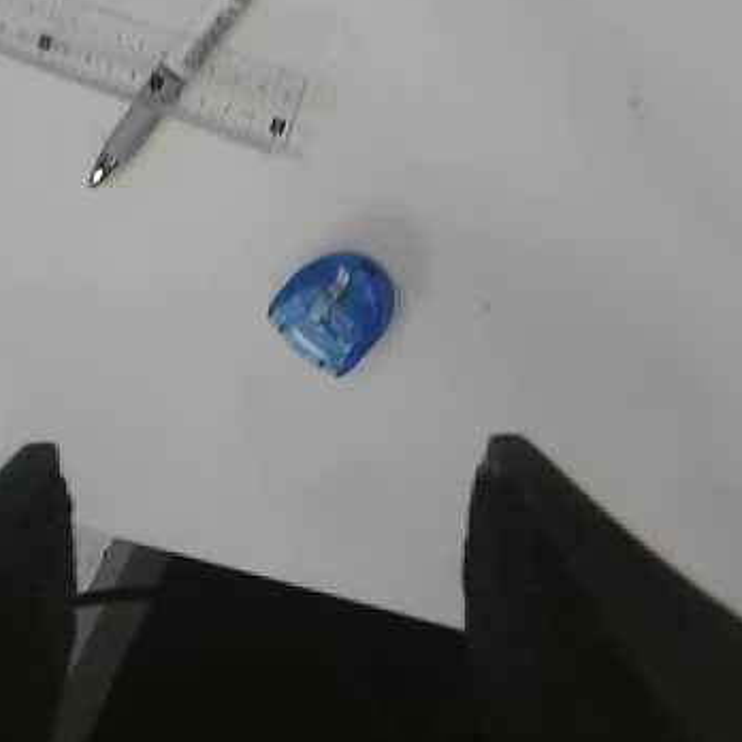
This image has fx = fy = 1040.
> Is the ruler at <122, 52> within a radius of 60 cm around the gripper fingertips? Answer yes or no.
Yes
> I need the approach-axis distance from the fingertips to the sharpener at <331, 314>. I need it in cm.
About 21.3 cm.
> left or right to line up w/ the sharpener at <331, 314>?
Right, as far as I can tell.
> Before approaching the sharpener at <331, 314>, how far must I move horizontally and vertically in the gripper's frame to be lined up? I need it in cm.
Move the gripper 2.7 cm right and 9.2 cm down.
